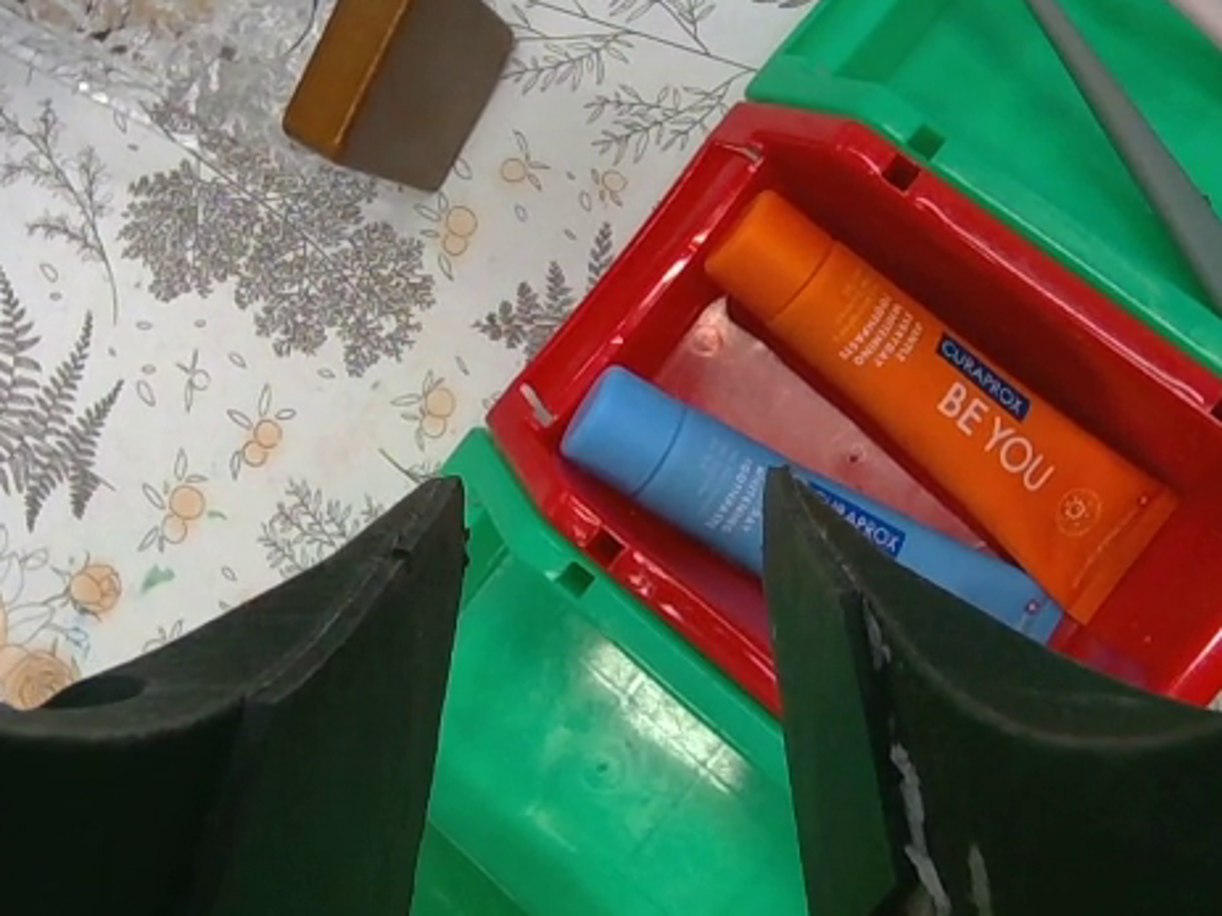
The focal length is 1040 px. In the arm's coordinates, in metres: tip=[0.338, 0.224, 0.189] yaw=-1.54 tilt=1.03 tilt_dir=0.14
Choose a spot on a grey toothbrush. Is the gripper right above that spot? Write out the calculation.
Grey toothbrush: at (1220, 265)
Spot straight below the gripper: (697, 510)
Error right in the image ≈ 0.141 m
Error up in the image ≈ 0.067 m
Image right, in the arm's axes = (cos(yaw), sin(yaw)) = (cos(-1.54), sin(-1.54)) = (0.031, -1.000)
Image up, in the arm's axes = (-sin(yaw), cos(yaw)) = (1.000, 0.031)
Move = error right × image right + error up × image up = 0.141 × (0.031, -1.000) + 0.067 × (1.000, 0.031) = (0.071, -0.139) m
New position = tip + move = (0.338, 0.224) + (0.071, -0.139) = (0.409, 0.085) m
Distance to move = √(0.071² + (-0.139)²) = 0.156 m
Lined up (within 0.02 m)? 0.156 ≥ 0.02, so no
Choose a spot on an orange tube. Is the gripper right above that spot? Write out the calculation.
Orange tube: at (1070, 508)
Spot straight below the gripper: (697, 510)
Error right in the image ≈ 0.098 m
Error up in the image ≈ 0.001 m
Image right, in the arm's axes = (cos(yaw), sin(yaw)) = (cos(-1.54), sin(-1.54)) = (0.031, -1.000)
Image up, in the arm's axes = (-sin(yaw), cos(yaw)) = (1.000, 0.031)
Move = error right × image right + error up × image up = 0.098 × (0.031, -1.000) + 0.001 × (1.000, 0.031) = (0.004, -0.098) m
New position = tip + move = (0.338, 0.224) + (0.004, -0.098) = (0.342, 0.126) m
Distance to move = √(0.004² + (-0.098)²) = 0.098 m
Lined up (within 0.02 m)? 0.098 ≥ 0.02, so no
